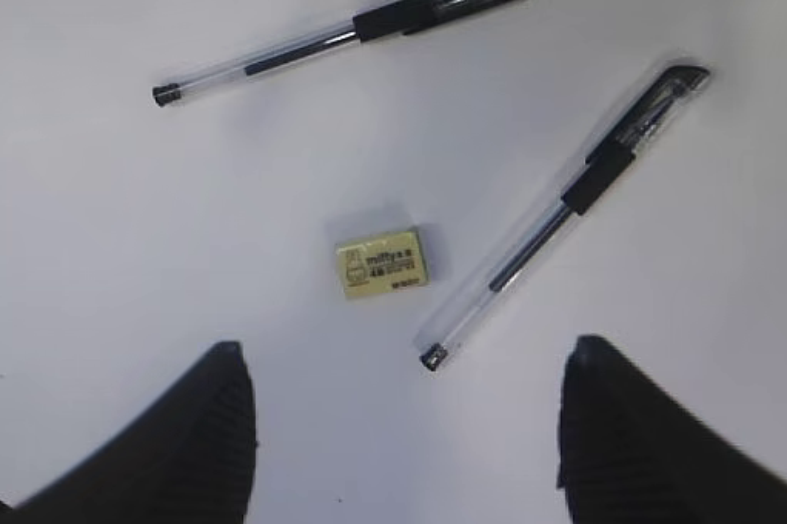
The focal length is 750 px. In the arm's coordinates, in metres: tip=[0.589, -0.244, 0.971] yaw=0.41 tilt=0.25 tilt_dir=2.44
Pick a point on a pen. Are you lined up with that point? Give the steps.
Pen: pixel (678, 80)
Where the gripper would land: (445, 177)
Error right in the picture ≈ 0.084 m
Error up in the picture ≈ 0.038 m
Picture right, in the arm's axes = (cos(yaw), sin(yaw)) = (cos(0.41), sin(0.41)) = (0.917, 0.399)
Picture up, in the arm's axes = (-sin(yaw), cos(yaw)) = (-0.399, 0.917)
Move = error right × picture right + error up × picture up = 0.084 × (0.917, 0.399) + 0.038 × (-0.399, 0.917) = (0.062, 0.068) m
Goal = tip + move = (0.589, -0.244) + (0.062, 0.068) = (0.651, -0.176) m
Distance to move = √(0.062² + 0.068²) = 0.092 m
Lined up (within 0.02 m)? 0.092 ≥ 0.02, so no
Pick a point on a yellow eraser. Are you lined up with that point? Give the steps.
Yellow eraser: pixel (384, 262)
Where the gripper would land: (445, 177)
Error right in the picture ≈ -0.022 m
Error up in the picture ≈ -0.031 m
Picture right, in the arm's axes = (cos(yaw), sin(yaw)) = (cos(0.41), sin(0.41)) = (0.917, 0.399)
Picture up, in the arm's axes = (-sin(yaw), cos(yaw)) = (-0.399, 0.917)
Move = error right × picture right + error up × picture up = -0.022 × (0.917, 0.399) + (-0.031) × (-0.399, 0.917) = (-0.008, -0.037) m
Goal = tip + move = (0.589, -0.244) + (-0.008, -0.037) = (0.581, -0.281) m
Distance to move = √((-0.008)² + (-0.037)²) = 0.038 m
Lined up (within 0.02 m)? 0.038 ≥ 0.02, so no
